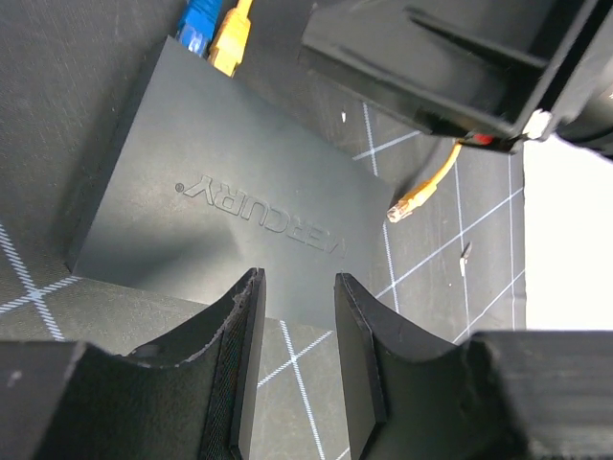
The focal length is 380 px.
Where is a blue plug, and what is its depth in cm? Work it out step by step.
Pixel: (197, 25)
Edges: (180, 19), (214, 29)
Apparent size = √((214 − 180)² + (29 − 19)²) = 35 px
Real size ≈ 1.4 cm
Depth = focal length × real size ÷ apparent size = 380 × 1.4 ÷ 35 = 15.2 cm
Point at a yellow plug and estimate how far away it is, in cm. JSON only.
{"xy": [230, 38], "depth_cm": 16.9}
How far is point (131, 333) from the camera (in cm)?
17.8
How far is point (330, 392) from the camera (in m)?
0.274
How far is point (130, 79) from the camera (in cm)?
16.1
